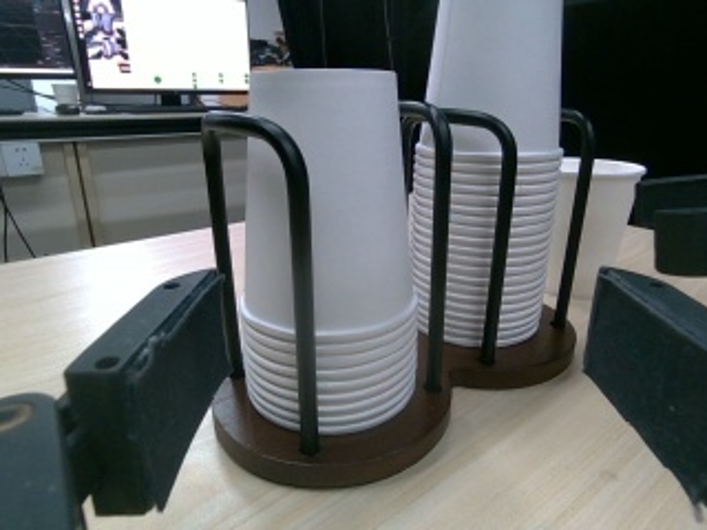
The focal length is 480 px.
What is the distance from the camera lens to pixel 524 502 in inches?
6.66

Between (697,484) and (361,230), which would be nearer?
(697,484)

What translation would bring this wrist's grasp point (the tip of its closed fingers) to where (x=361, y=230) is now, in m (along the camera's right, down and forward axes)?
(-0.009, -0.020, 0.055)

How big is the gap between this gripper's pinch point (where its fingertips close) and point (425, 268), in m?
0.141

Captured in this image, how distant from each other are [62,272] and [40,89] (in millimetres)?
1667

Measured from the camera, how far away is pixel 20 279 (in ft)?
1.244

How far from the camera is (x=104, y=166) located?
1.503 m

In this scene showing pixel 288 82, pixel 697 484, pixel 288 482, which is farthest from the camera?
pixel 288 482

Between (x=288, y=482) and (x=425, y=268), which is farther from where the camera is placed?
(x=425, y=268)

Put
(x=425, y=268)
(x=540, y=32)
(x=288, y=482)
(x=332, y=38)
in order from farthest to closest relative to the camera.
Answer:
(x=332, y=38) > (x=425, y=268) > (x=540, y=32) > (x=288, y=482)

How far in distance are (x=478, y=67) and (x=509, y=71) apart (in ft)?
0.045

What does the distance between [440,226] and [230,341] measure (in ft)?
0.348

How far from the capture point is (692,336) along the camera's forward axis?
0.228 ft

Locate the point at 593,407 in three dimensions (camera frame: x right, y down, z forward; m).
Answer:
(0.112, 0.066, 0.220)

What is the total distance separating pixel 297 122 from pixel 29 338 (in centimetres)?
23.6

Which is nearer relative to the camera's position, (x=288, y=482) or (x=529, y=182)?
(x=288, y=482)

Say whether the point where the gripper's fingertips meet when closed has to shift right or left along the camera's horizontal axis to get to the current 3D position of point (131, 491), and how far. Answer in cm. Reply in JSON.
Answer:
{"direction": "left", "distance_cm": 4.4}

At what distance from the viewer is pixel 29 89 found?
65.47 inches

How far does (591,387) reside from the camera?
0.773 ft

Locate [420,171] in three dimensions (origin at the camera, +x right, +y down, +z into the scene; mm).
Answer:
(34, -47, 241)

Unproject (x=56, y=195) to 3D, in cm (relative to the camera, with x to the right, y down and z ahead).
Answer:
(-88.5, -20.8, 143.6)

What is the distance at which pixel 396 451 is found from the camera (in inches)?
7.03

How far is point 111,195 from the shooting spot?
153.7 centimetres

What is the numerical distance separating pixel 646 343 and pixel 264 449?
0.459 ft

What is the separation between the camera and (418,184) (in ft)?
0.801

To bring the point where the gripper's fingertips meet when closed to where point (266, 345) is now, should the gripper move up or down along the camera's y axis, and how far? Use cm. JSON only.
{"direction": "down", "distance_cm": 2.3}

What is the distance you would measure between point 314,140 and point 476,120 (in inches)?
3.14
